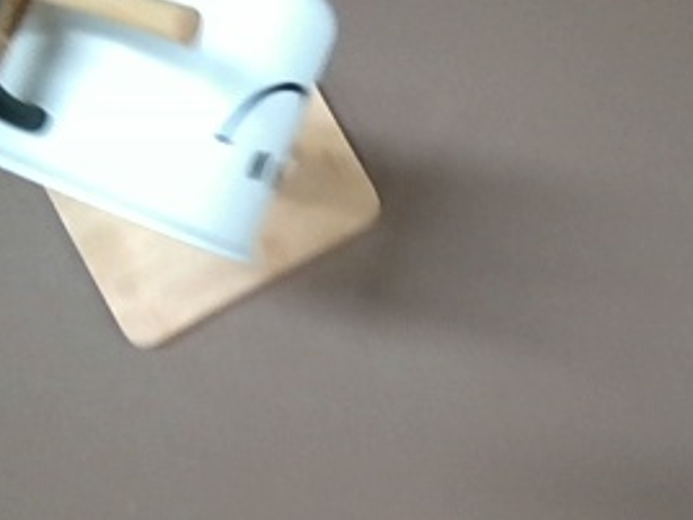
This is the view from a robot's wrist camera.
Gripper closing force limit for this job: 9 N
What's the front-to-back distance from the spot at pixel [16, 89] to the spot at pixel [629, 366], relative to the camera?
25.2 cm
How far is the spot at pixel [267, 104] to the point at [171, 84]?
3.0 cm
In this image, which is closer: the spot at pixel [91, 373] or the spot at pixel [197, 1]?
the spot at pixel [197, 1]
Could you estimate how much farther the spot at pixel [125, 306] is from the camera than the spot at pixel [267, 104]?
26.7 cm
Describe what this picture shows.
A blurry white object with dark markings sits over a light wooden board with rounded corners, on a plain surface with a rounded wooden piece near the top edge.
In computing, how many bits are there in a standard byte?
Eight bits
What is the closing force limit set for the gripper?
9 N
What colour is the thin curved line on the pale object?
Dark grey or black
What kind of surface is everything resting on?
A plain grey-brown surface
